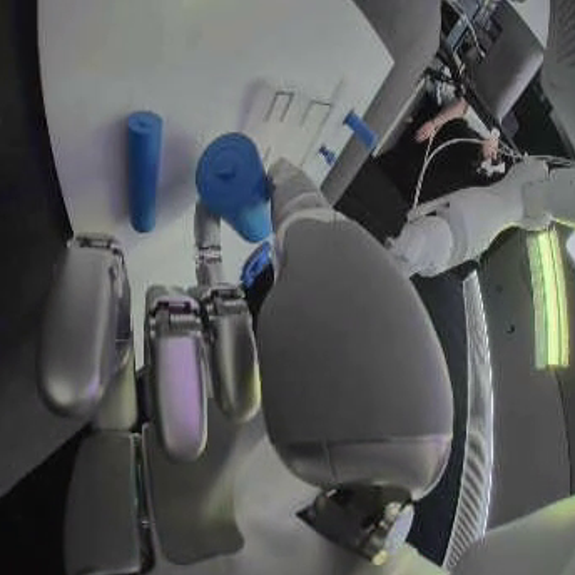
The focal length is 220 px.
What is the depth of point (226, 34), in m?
0.081
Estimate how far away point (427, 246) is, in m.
0.328
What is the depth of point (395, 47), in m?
0.221
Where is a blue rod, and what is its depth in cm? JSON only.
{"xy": [144, 171], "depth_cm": 8.3}
